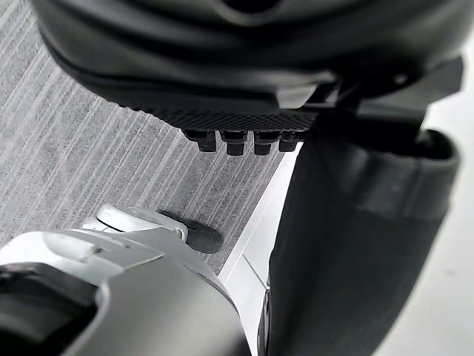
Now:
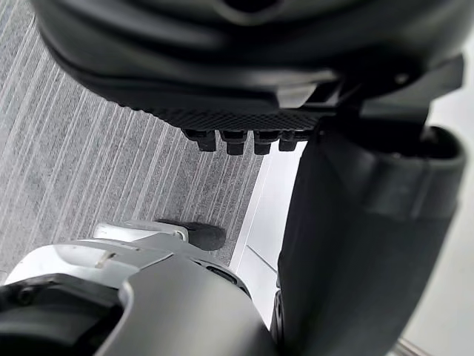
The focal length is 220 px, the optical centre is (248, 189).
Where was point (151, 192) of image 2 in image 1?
[159, 182]
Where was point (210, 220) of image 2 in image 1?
[211, 222]
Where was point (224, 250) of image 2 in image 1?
[220, 253]
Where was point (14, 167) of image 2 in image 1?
[33, 132]
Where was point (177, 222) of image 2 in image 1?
[179, 218]
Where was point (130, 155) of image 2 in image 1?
[147, 142]
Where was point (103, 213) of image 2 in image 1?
[109, 194]
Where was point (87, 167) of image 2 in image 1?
[103, 146]
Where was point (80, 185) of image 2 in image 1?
[93, 162]
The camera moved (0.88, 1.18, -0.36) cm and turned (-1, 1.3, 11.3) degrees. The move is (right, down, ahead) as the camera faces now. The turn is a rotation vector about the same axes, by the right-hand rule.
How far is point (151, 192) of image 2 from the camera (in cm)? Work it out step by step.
Same point in image 1: (159, 182)
Lens distortion: small
With the camera's turn undone = (159, 182) rotated by (1, -1.3, -11.3) degrees = (153, 196)
Parallax in y = 196 - 192 = 4 px, too small to triangulate
Estimated depth ≈ 56.6 cm
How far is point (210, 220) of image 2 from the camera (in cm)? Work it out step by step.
Same point in image 1: (211, 222)
Lens distortion: small
With the camera's turn undone = (211, 222) rotated by (1, -1.3, -11.3) degrees = (213, 225)
Parallax in y = 225 - 220 = 5 px, too small to triangulate
Estimated depth ≈ 60.1 cm
